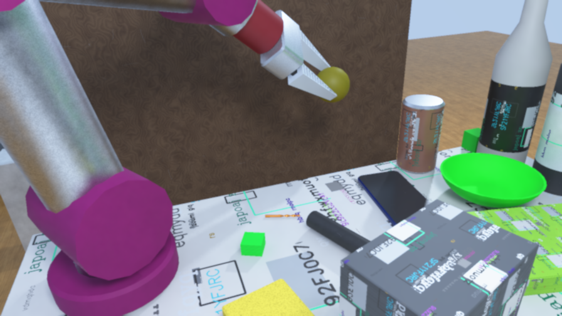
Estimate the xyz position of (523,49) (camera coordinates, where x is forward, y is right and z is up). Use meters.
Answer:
(0.573, 0.355, 0.160)

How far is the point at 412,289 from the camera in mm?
213

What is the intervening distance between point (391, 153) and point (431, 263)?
0.934 meters

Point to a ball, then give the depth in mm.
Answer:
(335, 82), 709 mm

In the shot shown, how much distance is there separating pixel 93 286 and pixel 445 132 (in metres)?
2.575

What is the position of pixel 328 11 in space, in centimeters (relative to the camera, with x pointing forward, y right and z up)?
(89.9, 10.9, 33.6)

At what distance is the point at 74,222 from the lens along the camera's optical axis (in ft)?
1.198

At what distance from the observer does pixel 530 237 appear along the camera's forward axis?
47.1cm

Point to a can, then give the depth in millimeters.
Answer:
(419, 133), 631 millimeters

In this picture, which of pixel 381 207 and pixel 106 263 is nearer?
pixel 106 263

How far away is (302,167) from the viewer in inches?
41.59

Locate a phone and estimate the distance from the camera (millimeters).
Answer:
(392, 195), 597 millimeters

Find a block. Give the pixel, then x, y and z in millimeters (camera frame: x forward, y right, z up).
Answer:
(253, 244), at (493, -35, -109)

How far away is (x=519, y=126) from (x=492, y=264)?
1.555 feet

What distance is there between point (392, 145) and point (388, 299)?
0.951m

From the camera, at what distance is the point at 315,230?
527 millimetres

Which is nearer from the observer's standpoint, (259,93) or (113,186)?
(113,186)

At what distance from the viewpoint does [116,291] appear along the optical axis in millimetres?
409

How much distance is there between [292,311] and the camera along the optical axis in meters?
0.385

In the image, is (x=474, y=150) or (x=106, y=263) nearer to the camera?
(x=106, y=263)

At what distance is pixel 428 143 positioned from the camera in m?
0.637
